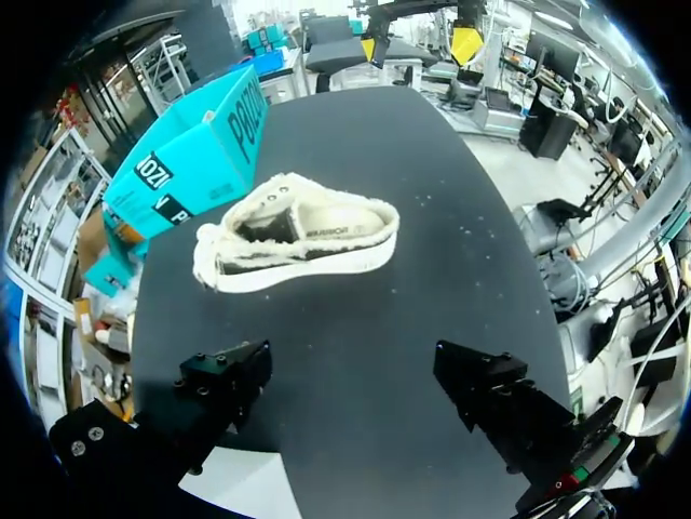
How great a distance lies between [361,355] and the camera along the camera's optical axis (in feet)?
0.754

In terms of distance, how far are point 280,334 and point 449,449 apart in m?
0.236

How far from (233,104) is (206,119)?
5.23 inches

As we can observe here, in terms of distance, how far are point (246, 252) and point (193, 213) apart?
0.243 meters

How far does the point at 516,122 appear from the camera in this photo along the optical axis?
4.260 feet

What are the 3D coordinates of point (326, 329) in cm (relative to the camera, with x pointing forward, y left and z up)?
(24.5, 2.8, -7.0)

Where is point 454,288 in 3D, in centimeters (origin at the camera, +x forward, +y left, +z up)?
(25.1, -12.1, -2.7)

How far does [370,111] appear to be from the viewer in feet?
1.455

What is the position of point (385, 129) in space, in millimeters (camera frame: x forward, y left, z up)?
(401, -69, 276)

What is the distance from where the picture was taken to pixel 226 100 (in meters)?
0.251

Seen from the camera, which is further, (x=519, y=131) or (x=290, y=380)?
(x=519, y=131)

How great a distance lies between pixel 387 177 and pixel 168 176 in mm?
353

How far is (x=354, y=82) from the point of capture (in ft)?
7.187

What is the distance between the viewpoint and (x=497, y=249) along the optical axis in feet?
0.873

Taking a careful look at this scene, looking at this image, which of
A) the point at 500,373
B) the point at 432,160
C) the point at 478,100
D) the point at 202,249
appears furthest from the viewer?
the point at 478,100

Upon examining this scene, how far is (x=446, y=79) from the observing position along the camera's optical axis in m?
2.001

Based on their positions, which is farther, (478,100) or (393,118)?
(478,100)

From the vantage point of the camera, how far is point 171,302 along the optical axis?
0.278 metres

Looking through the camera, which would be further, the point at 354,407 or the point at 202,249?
the point at 202,249

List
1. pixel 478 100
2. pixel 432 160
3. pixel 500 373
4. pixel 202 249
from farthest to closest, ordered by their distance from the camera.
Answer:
pixel 478 100, pixel 432 160, pixel 202 249, pixel 500 373

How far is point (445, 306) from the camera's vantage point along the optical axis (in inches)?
9.54

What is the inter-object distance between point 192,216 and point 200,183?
0.086m

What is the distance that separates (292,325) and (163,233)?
357 millimetres
